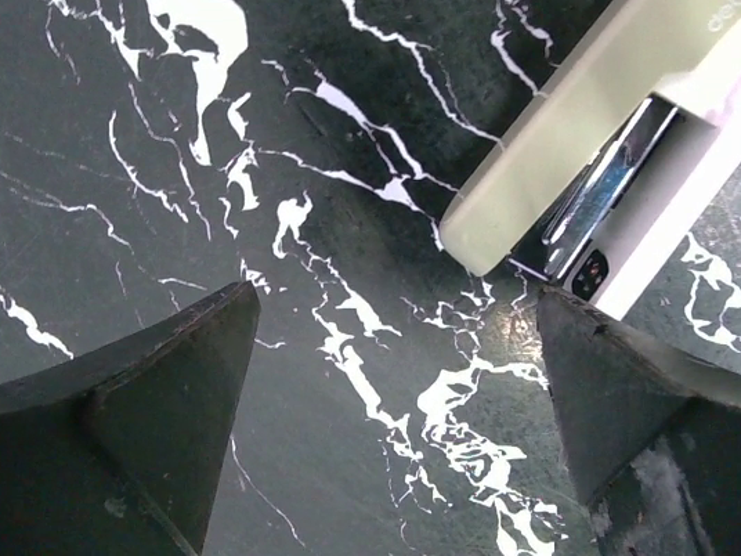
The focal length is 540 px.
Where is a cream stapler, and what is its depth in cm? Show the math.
Position in the image: (610, 165)
Edges: (578, 44), (737, 165)
Size in pixels = sqrt((737 - 578)^2 + (165 - 44)^2) = 200 px
Real size ≈ 4.5 cm
Distance from the camera = focal length * real size / size in pixels = 540 * 4.5 / 200 = 12.2 cm
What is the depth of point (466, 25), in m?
0.145
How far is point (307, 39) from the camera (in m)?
0.152
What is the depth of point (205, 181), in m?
0.170
